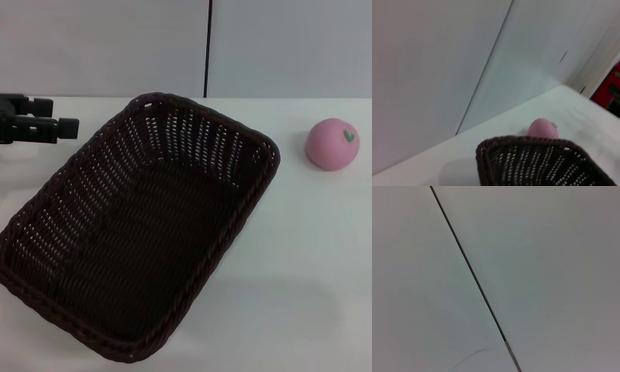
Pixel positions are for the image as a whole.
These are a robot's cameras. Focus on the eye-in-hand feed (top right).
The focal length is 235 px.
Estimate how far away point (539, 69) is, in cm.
58.9
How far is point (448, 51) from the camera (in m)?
0.292
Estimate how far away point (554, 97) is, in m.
0.785
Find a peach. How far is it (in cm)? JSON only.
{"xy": [542, 128], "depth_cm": 49.5}
